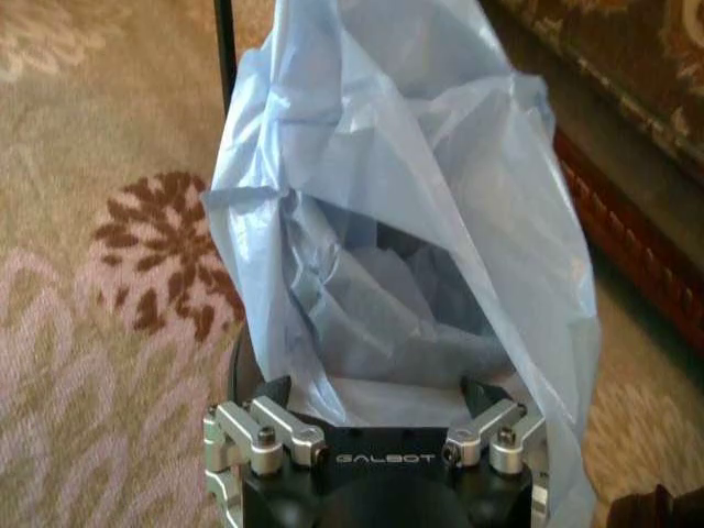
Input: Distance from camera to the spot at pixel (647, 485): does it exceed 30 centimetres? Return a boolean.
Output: true
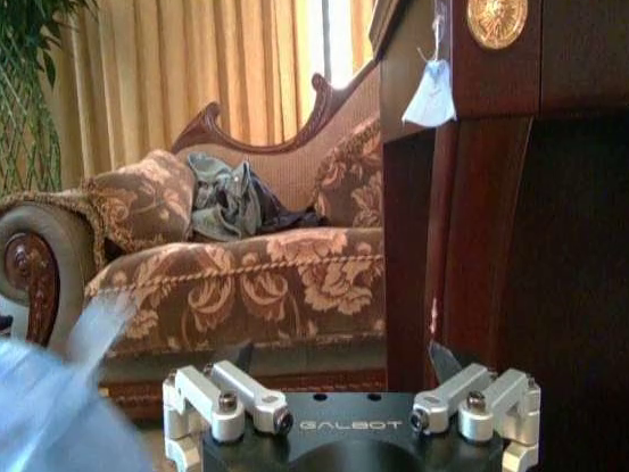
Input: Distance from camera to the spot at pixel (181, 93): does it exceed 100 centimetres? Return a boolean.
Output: true
